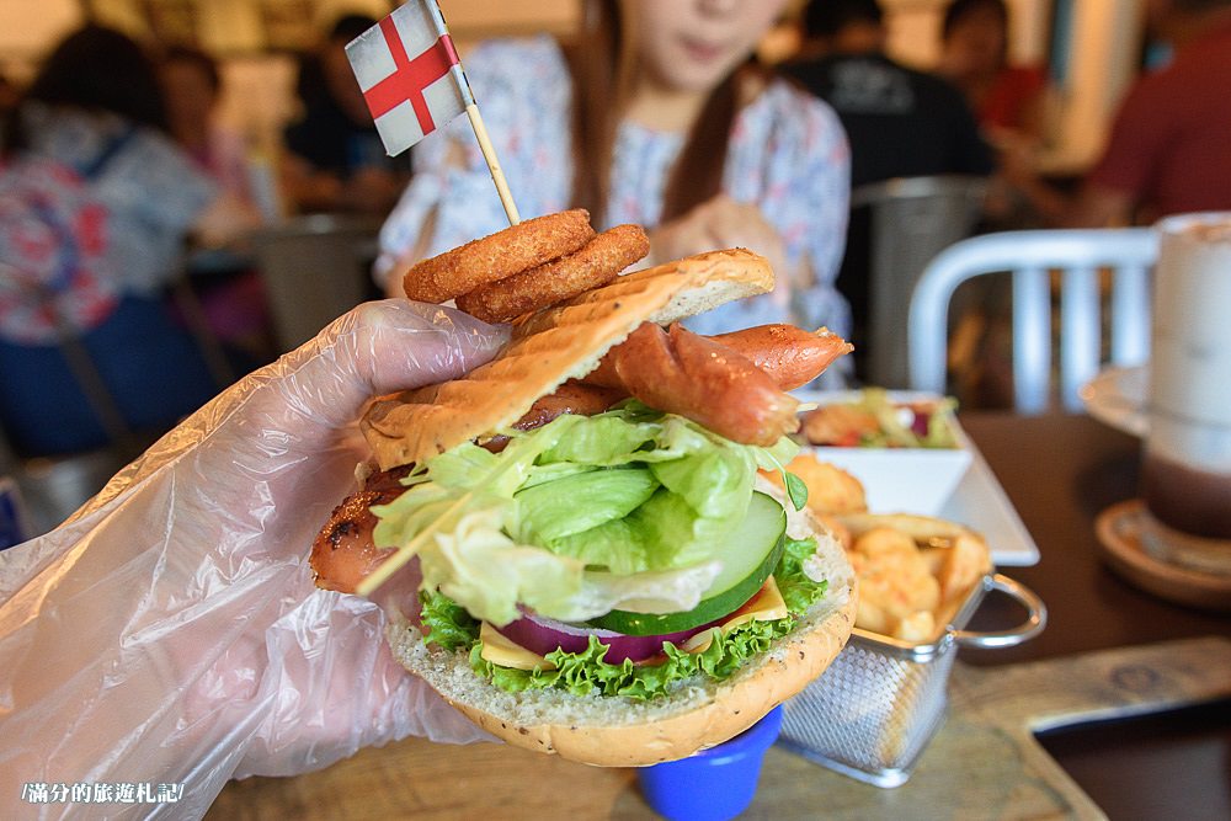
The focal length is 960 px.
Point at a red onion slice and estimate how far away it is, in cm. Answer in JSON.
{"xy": [580, 638], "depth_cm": 25.2}
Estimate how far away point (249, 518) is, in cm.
27.3
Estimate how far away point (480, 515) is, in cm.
22.7
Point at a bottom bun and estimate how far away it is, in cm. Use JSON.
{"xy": [665, 714], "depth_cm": 23.6}
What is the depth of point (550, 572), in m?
0.222
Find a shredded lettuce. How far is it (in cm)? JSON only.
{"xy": [579, 516], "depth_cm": 24.6}
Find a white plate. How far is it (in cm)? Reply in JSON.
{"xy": [921, 485], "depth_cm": 42.3}
